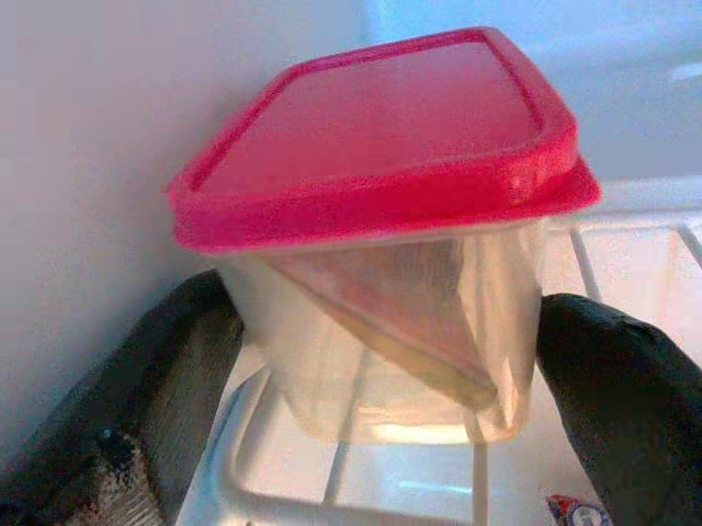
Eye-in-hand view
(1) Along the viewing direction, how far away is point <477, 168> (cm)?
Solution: 6 cm
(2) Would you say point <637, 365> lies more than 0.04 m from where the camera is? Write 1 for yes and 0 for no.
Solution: 1
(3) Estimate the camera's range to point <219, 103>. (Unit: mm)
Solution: 108 mm
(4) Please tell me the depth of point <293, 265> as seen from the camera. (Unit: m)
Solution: 0.07 m
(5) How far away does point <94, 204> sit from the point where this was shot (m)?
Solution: 0.08 m
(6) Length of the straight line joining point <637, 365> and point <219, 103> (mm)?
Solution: 102 mm
